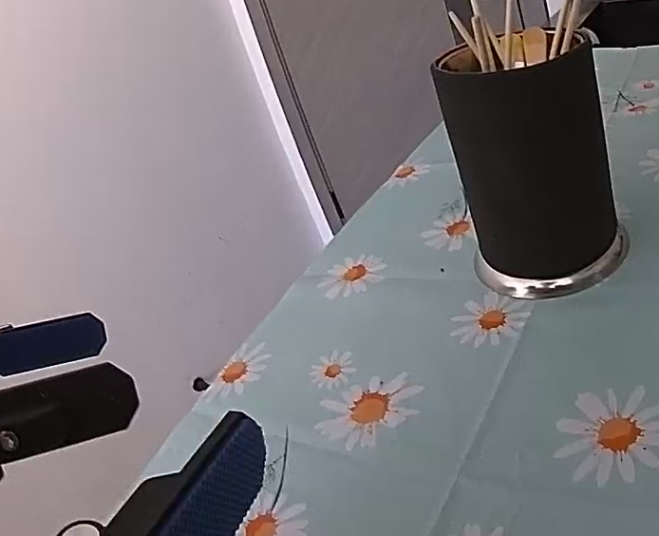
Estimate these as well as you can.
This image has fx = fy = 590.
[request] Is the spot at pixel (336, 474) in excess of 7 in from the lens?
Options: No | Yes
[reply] Yes
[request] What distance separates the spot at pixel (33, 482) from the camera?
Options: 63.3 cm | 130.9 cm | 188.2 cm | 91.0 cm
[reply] 130.9 cm
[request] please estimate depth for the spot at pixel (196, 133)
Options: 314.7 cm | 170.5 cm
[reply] 170.5 cm
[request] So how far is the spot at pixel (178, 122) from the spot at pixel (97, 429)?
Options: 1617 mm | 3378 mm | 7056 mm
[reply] 1617 mm
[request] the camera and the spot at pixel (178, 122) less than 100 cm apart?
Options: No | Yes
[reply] No
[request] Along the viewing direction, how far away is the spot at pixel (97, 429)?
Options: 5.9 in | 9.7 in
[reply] 5.9 in
